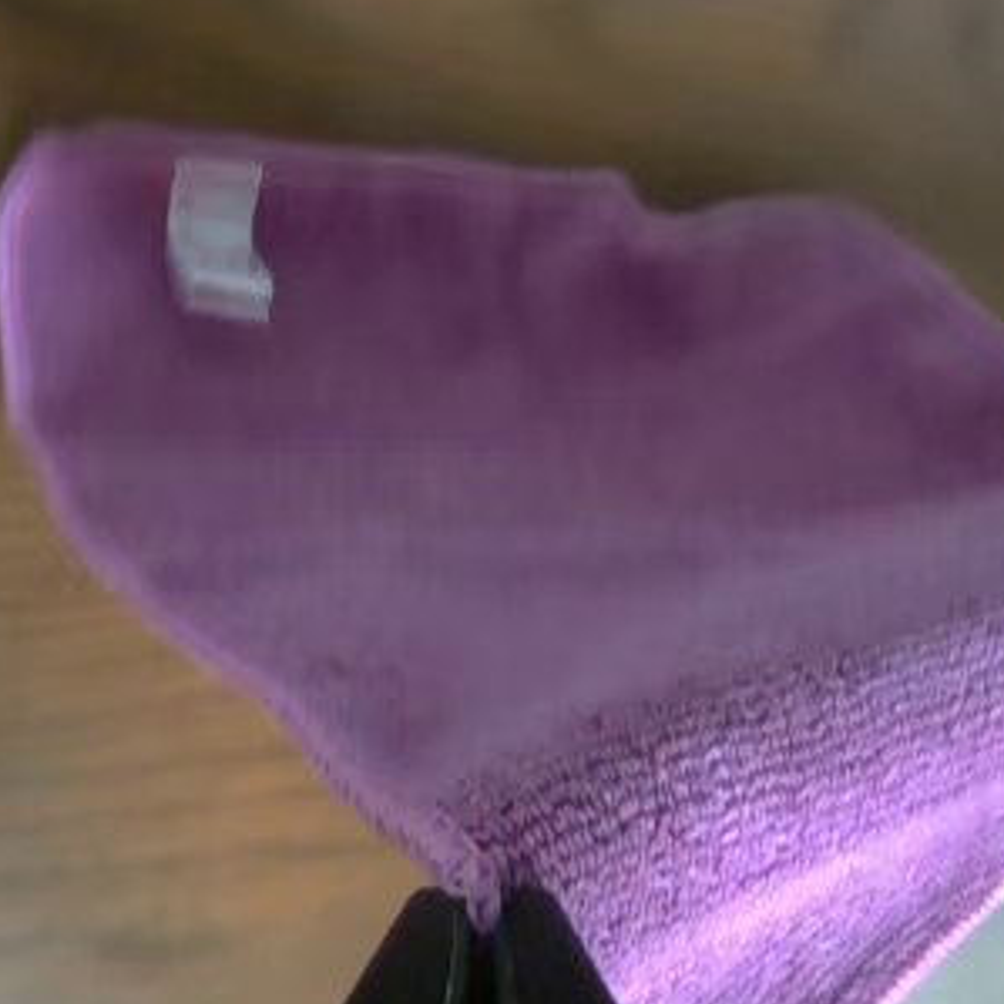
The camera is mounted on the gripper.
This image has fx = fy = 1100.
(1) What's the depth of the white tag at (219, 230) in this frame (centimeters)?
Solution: Approximately 26 cm.
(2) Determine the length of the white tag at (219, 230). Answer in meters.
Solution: Estimated 0.04 m.
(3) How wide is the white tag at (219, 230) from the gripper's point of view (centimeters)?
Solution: Roughly 2 cm.
